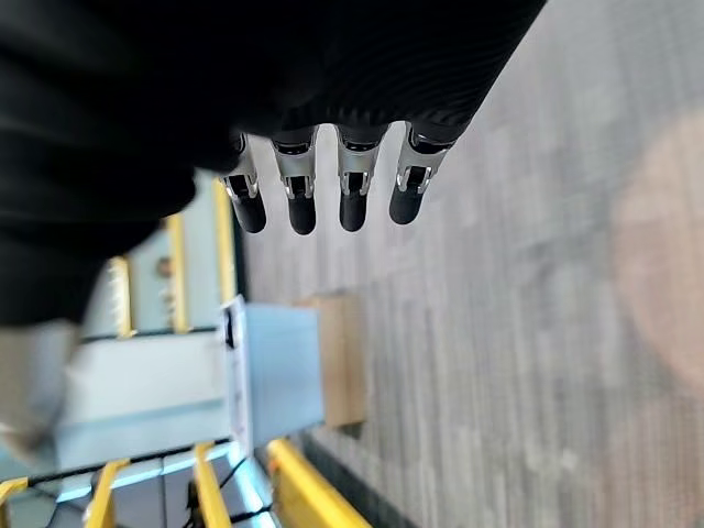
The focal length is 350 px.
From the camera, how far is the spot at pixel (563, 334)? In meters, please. 0.574
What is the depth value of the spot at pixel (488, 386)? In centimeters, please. 69.9
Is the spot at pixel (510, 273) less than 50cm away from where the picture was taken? No
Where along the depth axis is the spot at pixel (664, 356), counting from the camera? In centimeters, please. 46.6
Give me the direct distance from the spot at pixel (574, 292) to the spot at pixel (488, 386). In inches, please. 10.0
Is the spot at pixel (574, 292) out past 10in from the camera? Yes
